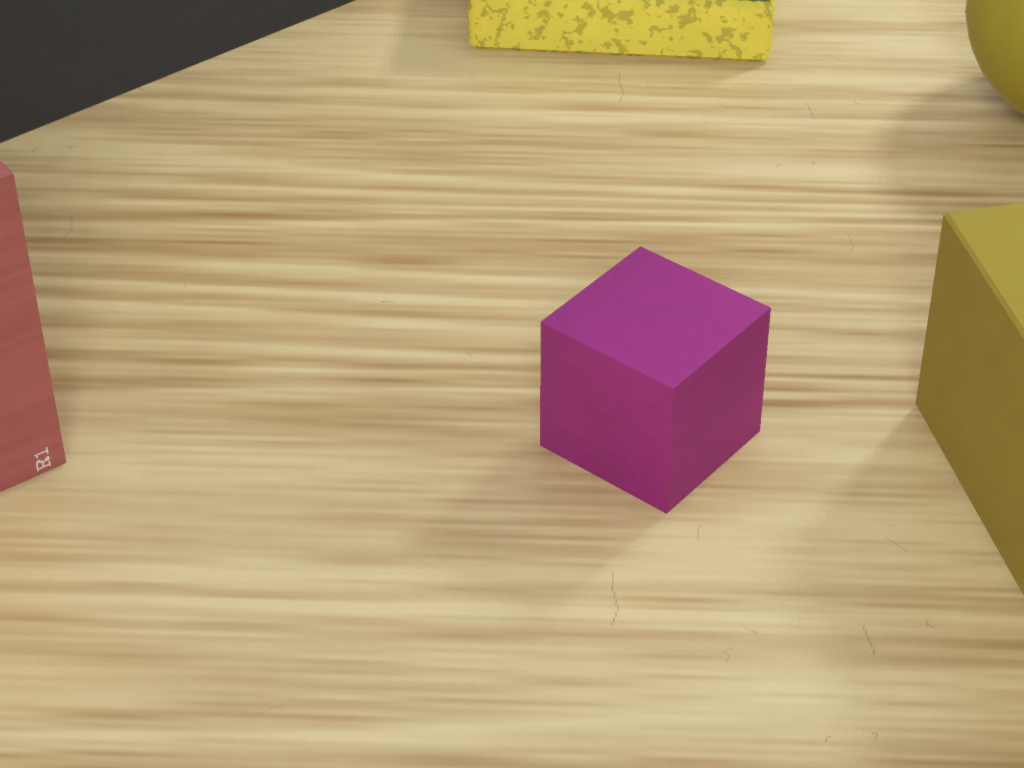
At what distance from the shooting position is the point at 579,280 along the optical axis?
54.1cm

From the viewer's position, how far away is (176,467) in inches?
19.25

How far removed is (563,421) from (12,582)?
0.124 meters

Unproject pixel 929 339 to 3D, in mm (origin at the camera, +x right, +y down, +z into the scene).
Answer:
(93, -10, 488)

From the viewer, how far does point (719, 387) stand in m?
0.471

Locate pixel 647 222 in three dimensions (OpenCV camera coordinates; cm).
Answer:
(3.5, -4.1, 56.0)

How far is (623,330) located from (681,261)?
0.083 m

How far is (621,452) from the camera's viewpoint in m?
0.476

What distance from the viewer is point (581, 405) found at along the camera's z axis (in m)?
0.477

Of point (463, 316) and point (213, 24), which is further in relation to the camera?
point (213, 24)

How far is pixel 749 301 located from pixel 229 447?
12.1 centimetres

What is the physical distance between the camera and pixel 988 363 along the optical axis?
45.6 centimetres

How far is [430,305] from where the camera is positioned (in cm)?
53.4

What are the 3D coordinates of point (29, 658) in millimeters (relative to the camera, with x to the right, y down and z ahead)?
(-98, 56, 444)

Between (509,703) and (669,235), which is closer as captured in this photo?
(509,703)

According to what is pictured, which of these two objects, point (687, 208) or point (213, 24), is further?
point (213, 24)

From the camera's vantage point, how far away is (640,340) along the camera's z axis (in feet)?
1.529

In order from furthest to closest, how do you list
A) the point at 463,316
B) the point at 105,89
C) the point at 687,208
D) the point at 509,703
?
the point at 105,89 → the point at 687,208 → the point at 463,316 → the point at 509,703

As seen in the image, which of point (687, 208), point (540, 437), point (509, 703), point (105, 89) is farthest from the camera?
point (105, 89)

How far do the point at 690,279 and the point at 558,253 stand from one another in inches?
2.91

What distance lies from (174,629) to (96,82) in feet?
0.676

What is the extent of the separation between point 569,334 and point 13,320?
0.385 ft

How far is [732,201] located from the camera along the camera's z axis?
0.567 meters
